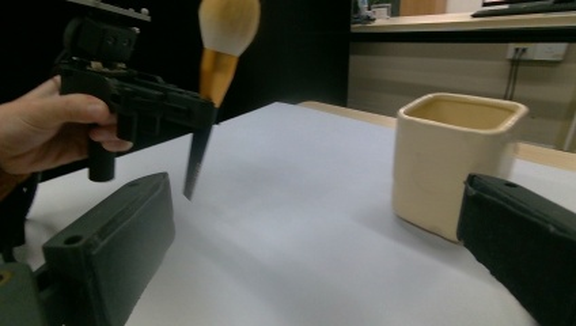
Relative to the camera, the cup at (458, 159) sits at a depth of 22.0 cm.
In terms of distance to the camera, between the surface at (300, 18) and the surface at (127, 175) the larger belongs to the surface at (300, 18).
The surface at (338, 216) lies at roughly 30.8 cm from the camera.
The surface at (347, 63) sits 139.6 cm from the camera.
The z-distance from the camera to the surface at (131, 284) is 6.8 cm.
